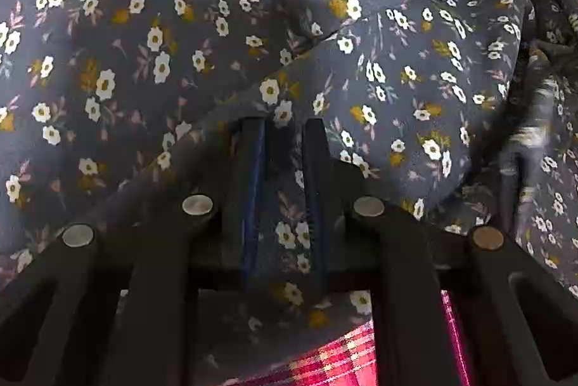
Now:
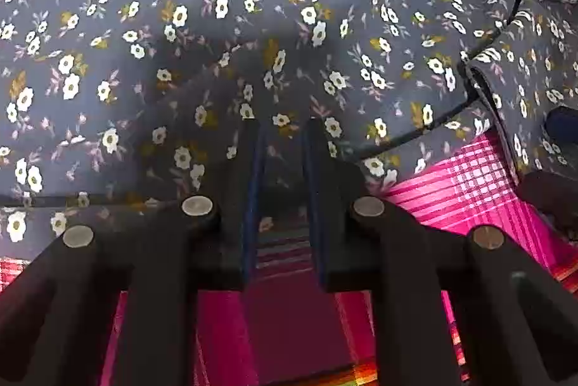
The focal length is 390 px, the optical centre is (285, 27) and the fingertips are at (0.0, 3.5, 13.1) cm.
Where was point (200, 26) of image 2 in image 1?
[132, 97]
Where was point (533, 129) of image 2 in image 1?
[527, 210]
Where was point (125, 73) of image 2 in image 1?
[38, 165]
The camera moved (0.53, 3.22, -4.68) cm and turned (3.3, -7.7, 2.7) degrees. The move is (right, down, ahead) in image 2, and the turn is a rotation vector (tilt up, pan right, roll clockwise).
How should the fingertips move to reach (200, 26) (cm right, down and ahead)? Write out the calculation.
Same point in image 1: (132, 97)
Lens distortion: small
Corrected for the turn = (132, 97) rotated by (-3.3, 7.7, -2.7) degrees = (192, 123)
Parallax in y = 123 − 26 = 97 px
Pixels from centre = 123 − 27 = 96 px
Depth = (focal length × move down − pixels from centre × move ahead) ÷ parallax = (390 × 3.22 − 96 × (-4.68)) ÷ 97 = (1255.8 − (-449.28)) ÷ 97 = 1705.08 ÷ 97 = 17.6 cm
Right of the camera = (x − centre x) × depth ÷ focal length = (200 − 285) × 17.6 ÷ 390 = -3.8 cm
Down from the camera = (y − centre y) × depth ÷ focal length = (26 − 27) × 17.6 ÷ 390 = 0.0 cm
From the fingertips = (right, down, depth) − fingertips = (-3.8, 0.0, 17.6) − (0.0, 3.5, 13.1) = (-3.8, -3.5, 4.5) cm
If I closed now, would that point be between the fingertips? no
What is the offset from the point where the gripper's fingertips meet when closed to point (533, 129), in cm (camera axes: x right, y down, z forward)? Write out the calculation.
Same point in image 1: (527, 210)
Lens distortion: too large to triangulate
Depth by eye ≈ 16.4 cm
Right of the camera ≈ 12.6 cm
Down from the camera ≈ 5.2 cm
From the fingertips = (right, down, depth) − fingertips = (12.6, 5.2, 16.4) − (0.0, 3.5, 13.1) = (12.6, 1.7, 3.3) cm
If I closed now, would that point be between the fingertips? no
